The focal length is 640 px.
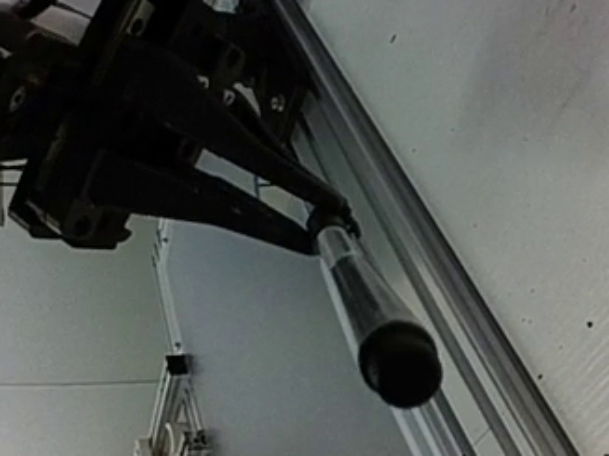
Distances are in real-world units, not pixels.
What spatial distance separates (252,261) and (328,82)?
0.695ft

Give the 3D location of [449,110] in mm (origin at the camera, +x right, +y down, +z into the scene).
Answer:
(81, -66, 349)

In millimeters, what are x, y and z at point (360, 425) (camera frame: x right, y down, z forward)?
(35, 133, 418)

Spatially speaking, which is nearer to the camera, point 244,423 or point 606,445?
point 606,445

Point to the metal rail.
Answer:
(421, 281)

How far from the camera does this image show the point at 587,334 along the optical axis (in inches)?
10.13

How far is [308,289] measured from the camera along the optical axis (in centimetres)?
49.6

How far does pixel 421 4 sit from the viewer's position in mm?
373

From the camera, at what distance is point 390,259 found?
386 mm

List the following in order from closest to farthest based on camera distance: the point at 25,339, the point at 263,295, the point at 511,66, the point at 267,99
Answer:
the point at 511,66 < the point at 267,99 < the point at 263,295 < the point at 25,339

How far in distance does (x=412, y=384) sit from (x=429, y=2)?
32.7 cm

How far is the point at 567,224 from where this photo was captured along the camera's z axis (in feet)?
0.880

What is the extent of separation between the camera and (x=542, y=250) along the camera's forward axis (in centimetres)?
28.3

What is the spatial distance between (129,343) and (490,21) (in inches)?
62.54

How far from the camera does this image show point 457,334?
0.327 m

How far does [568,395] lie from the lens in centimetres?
26.6

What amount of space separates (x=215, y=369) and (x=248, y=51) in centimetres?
37.1

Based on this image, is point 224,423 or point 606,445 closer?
point 606,445
